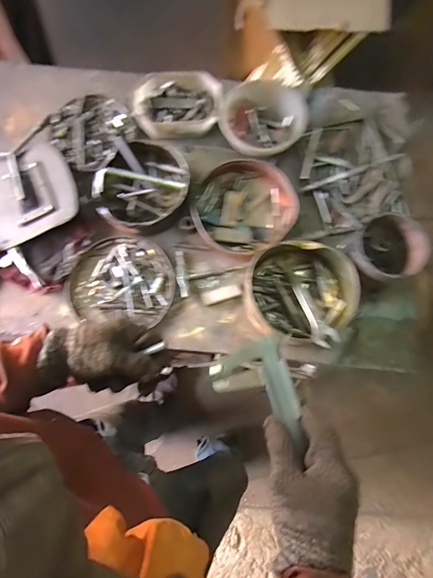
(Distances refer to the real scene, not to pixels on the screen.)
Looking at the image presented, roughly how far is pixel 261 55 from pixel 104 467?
156.8 cm

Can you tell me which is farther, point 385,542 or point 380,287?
point 385,542

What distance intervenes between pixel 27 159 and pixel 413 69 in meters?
1.517

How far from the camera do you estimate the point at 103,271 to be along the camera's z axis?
62.8 cm

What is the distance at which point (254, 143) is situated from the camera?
646 millimetres

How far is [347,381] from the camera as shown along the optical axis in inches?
53.54

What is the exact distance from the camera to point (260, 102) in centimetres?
67.5

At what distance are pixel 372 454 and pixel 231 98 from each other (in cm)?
131.4

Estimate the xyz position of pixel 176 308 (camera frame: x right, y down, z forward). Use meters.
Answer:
(-0.079, 0.039, 0.631)

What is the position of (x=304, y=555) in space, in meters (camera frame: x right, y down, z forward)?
(0.078, 0.235, 0.280)

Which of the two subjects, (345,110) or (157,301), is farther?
(345,110)

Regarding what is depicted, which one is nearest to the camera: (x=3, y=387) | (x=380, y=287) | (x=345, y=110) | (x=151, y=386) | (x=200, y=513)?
(x=3, y=387)

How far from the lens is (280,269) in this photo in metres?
0.630

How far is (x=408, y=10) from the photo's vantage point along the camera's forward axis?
44.27 inches

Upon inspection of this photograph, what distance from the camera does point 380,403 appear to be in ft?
4.246

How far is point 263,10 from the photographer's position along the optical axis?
113.5 centimetres

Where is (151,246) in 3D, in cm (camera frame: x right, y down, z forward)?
(-13.1, -8.5, 64.0)

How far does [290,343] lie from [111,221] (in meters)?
0.416

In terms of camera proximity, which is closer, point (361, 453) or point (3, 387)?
point (3, 387)

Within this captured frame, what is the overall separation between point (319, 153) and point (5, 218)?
648mm

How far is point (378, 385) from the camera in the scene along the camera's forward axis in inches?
51.82

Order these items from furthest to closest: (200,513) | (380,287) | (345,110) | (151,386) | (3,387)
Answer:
(345,110)
(380,287)
(200,513)
(151,386)
(3,387)

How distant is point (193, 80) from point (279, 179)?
278 millimetres
